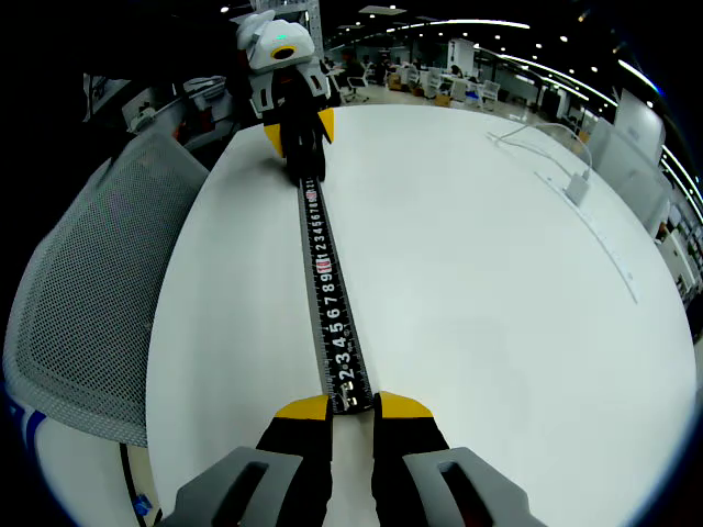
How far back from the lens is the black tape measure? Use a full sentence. The distance between the lens and the black tape measure is 132 mm.
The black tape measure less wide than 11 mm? Nope.
